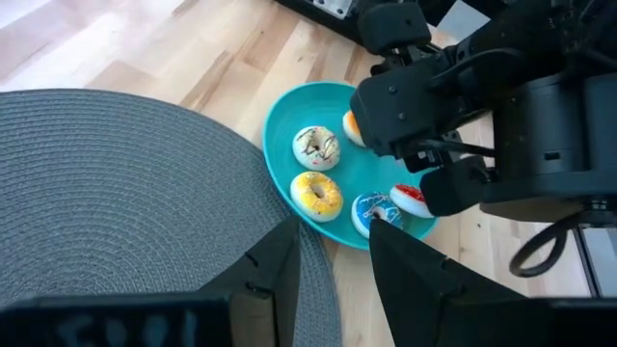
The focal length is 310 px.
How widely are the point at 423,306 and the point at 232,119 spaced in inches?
11.13

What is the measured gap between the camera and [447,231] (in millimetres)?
339

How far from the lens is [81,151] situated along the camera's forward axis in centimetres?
24.6

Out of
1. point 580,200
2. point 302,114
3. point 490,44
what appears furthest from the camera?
point 302,114

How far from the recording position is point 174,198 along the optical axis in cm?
25.3

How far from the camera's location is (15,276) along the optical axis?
0.634 ft

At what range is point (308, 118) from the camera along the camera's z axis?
1.124ft

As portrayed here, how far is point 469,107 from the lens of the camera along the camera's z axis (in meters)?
0.207

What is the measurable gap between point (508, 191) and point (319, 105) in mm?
232

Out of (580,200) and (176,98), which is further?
(176,98)

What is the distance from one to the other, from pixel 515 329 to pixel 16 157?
1.013 feet

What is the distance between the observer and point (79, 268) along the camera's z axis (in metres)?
0.206

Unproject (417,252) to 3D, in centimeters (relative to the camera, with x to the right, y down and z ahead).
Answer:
(2.7, 1.9, 7.9)

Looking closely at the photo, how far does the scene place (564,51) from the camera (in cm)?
14.4

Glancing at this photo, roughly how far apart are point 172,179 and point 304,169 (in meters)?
0.119

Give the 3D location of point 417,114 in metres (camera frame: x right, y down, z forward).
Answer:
(0.073, -0.043, 0.213)

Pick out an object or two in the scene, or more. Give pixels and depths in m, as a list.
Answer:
- teal plate [281,145]: 0.307 m

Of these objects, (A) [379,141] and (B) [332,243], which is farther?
(B) [332,243]
